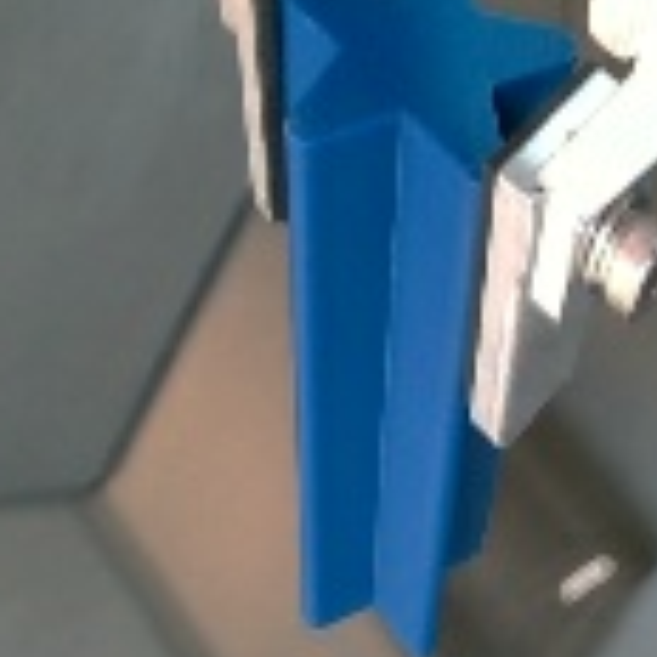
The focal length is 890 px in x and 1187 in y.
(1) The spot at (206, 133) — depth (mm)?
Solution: ~505 mm
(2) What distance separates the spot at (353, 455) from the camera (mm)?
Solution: ~155 mm
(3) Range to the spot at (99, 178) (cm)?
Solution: ~51 cm
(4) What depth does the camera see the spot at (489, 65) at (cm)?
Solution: ~13 cm
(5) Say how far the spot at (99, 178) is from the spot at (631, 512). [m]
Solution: ~0.31 m
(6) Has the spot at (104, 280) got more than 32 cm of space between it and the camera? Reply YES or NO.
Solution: YES
